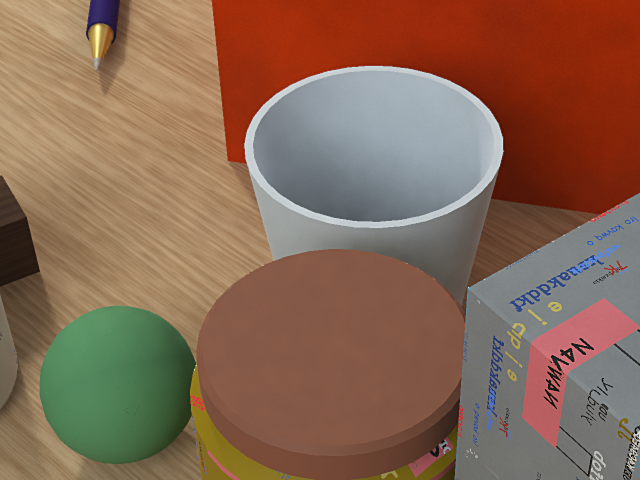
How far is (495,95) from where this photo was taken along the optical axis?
543mm

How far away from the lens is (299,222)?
17.17 inches

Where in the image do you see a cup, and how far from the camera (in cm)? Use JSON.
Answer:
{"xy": [377, 168], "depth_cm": 51.4}

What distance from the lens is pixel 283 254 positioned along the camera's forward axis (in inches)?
18.19

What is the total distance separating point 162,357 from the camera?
45.1 cm

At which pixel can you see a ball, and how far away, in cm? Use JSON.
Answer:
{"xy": [117, 384], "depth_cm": 44.2}

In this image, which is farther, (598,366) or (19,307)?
(19,307)

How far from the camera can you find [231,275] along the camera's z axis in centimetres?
55.0

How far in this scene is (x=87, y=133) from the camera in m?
0.62

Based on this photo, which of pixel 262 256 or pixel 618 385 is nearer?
pixel 618 385

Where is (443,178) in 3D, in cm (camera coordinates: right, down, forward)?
(4.8, -2.4, 50.2)

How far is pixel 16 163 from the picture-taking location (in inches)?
23.98

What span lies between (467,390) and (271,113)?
0.589 feet

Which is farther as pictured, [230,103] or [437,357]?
[230,103]

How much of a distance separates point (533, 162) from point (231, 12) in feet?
0.47

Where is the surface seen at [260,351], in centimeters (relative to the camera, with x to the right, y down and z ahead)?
(-1.7, 3.3, 37.9)

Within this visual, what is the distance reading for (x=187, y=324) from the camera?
0.53 metres

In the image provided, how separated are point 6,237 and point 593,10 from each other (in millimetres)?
253

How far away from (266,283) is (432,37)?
175 millimetres
